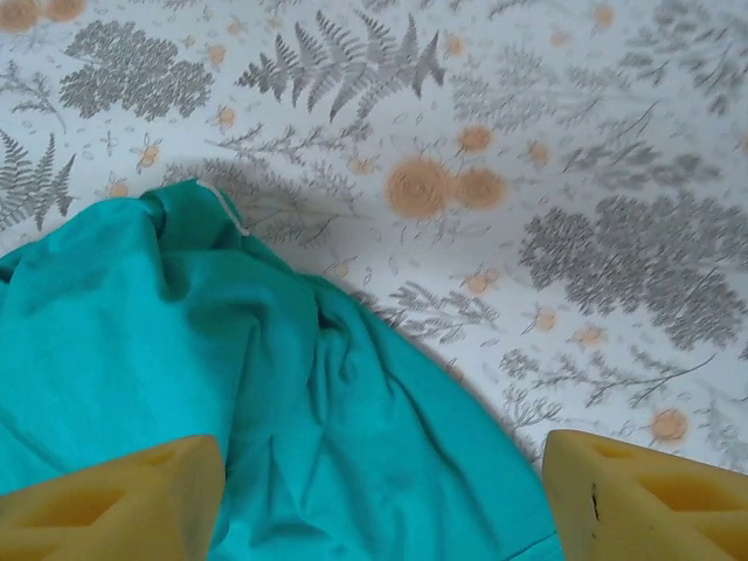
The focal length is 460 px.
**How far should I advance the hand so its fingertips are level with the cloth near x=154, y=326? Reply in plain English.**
Only counting the approach direction, the cloth near x=154, y=326 is forward of the fingertip plane by 81 mm.

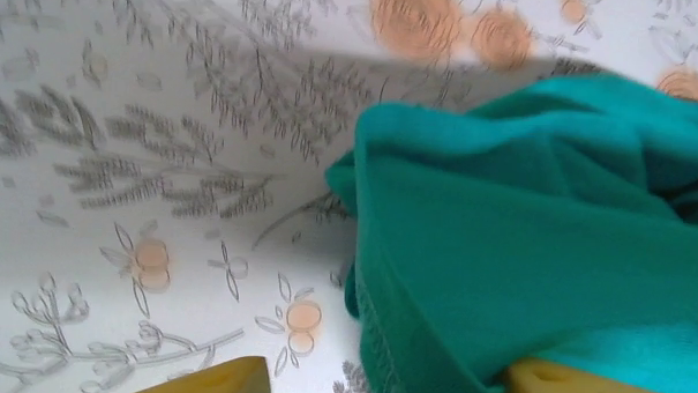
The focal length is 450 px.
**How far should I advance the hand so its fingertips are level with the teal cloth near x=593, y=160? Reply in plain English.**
Only counting the approach direction, the teal cloth near x=593, y=160 is forward of the fingertip plane by 93 mm.

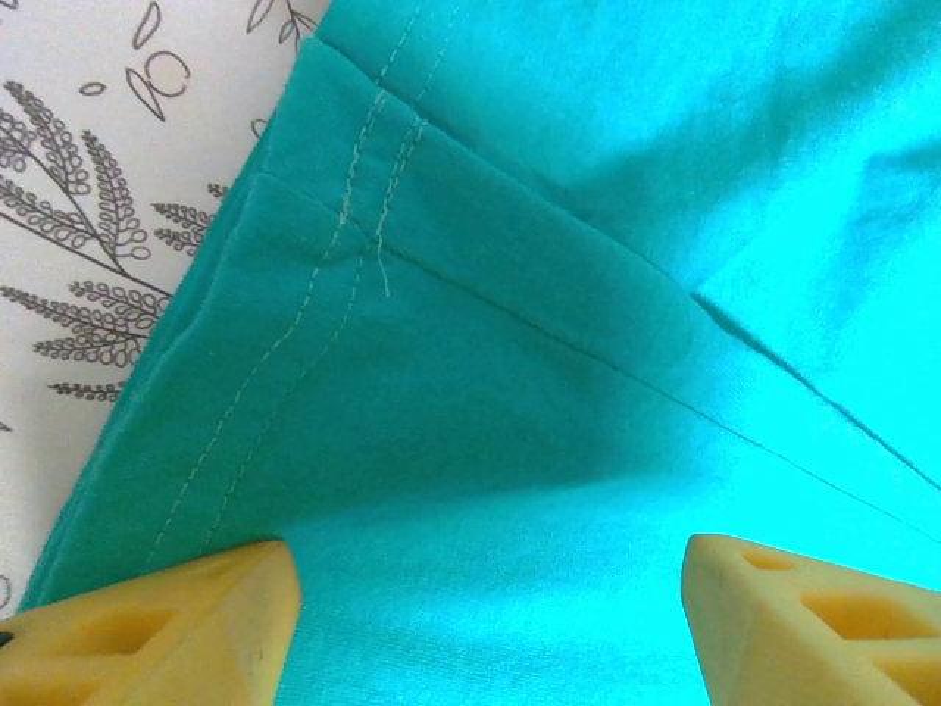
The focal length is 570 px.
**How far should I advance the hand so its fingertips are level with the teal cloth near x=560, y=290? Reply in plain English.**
Only counting the approach direction, the teal cloth near x=560, y=290 is forward of the fingertip plane by 34 mm.

